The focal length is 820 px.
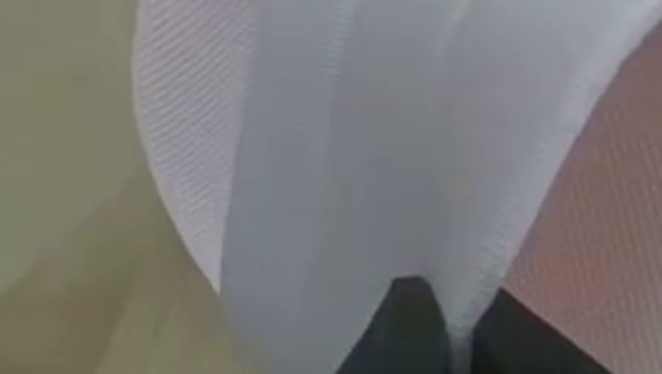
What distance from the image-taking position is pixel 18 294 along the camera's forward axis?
12.65 inches

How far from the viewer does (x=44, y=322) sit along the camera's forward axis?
324 mm

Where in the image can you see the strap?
[405,61]

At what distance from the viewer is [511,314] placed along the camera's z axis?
0.288 feet

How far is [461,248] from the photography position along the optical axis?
0.317 ft

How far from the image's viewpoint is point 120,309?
0.33 meters

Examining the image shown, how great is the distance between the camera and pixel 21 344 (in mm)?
322

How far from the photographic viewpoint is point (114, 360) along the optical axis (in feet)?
1.09
